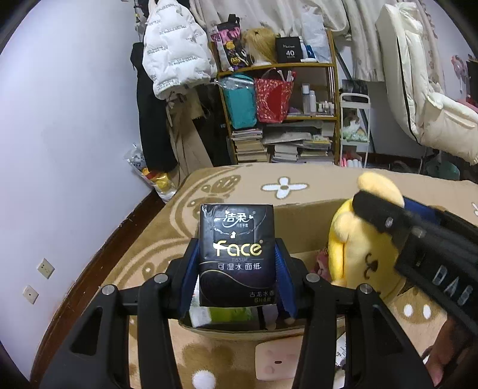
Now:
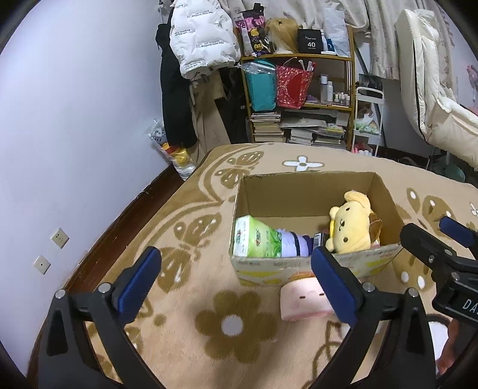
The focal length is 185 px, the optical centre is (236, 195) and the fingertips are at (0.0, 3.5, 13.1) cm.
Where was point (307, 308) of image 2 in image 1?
[283, 373]
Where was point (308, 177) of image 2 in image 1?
[285, 212]
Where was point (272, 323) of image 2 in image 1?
[248, 379]
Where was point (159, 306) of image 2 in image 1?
[131, 355]
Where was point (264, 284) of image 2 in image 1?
[237, 340]
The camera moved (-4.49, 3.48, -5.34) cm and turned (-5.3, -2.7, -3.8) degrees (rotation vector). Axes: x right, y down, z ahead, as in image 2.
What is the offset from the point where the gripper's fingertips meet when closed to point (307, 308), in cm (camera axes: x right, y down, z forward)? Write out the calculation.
Same point in image 1: (283, 373)
Lens distortion: too large to triangulate
Estimated depth ≈ 18.6 cm
Right of the camera ≈ 8.9 cm
Down from the camera ≈ 14.0 cm
Offset = (right, down, depth) − fingertips = (8.9, 14.0, 18.6) − (0.0, 3.5, 13.1) = (8.9, 10.5, 5.5) cm
Between the fingers? no
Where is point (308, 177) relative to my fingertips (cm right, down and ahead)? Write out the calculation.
Same point in image 1: (285, 212)
Lens distortion: too large to triangulate
Estimated depth ≈ 28.2 cm
Right of the camera ≈ 11.7 cm
Down from the camera ≈ -2.9 cm
Offset = (right, down, depth) − fingertips = (11.7, -2.9, 28.2) − (0.0, 3.5, 13.1) = (11.7, -6.4, 15.1) cm
Between the fingers? no
